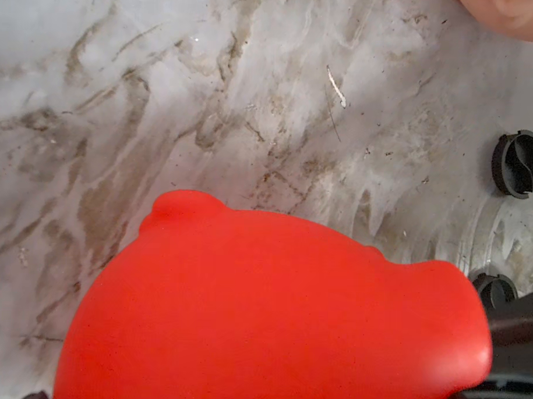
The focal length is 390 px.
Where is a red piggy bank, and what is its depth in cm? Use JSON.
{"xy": [267, 358], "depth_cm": 7.8}
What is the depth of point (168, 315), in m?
0.08
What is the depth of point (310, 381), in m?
0.08
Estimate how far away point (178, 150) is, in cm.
15.7
